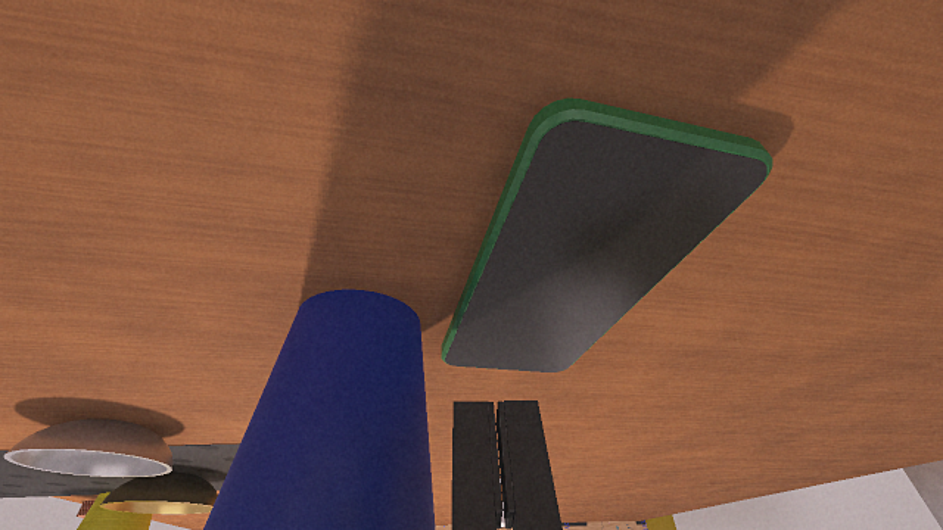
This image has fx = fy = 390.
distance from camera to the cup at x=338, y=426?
0.117 m.

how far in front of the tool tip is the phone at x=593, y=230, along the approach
0.035 m.

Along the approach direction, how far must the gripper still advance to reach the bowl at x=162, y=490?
0.116 m.

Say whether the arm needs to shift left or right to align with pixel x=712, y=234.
Right.

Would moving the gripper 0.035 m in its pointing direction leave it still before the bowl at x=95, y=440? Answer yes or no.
Yes.

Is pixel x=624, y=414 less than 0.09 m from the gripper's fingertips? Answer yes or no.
No.

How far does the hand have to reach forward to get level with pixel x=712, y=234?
0.047 m.

